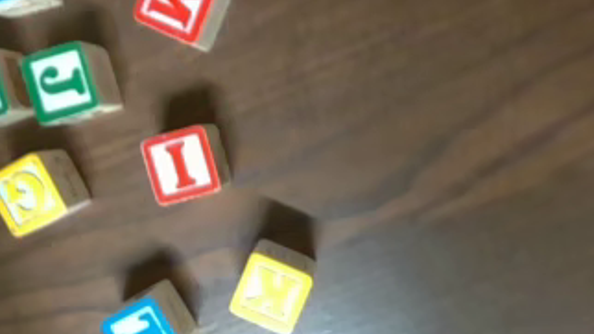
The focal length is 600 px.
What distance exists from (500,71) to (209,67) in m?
0.136

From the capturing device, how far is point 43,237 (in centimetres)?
30.4

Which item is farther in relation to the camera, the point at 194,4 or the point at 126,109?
the point at 126,109

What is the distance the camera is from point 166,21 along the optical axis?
26.0 cm

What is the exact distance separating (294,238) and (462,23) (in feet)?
0.418

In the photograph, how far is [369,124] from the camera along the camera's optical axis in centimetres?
28.9

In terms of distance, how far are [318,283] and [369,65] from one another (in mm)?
108

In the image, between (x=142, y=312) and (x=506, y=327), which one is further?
(x=506, y=327)

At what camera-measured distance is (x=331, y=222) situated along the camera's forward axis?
0.963 feet

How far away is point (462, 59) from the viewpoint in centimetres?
28.3

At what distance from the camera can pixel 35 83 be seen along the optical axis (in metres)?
0.267

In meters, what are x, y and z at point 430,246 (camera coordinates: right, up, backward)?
(0.065, -0.039, -0.291)

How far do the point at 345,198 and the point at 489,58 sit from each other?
92 millimetres

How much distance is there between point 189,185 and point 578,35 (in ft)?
0.616

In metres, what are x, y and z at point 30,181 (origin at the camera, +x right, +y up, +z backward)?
(-0.121, -0.007, -0.269)

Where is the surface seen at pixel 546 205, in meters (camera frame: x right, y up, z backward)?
(0.119, -0.019, -0.286)

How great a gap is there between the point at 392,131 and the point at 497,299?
0.320ft

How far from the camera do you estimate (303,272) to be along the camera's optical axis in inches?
10.46

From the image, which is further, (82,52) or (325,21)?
(325,21)

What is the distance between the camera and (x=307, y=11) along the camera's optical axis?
0.939 ft

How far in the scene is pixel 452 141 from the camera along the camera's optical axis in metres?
0.287
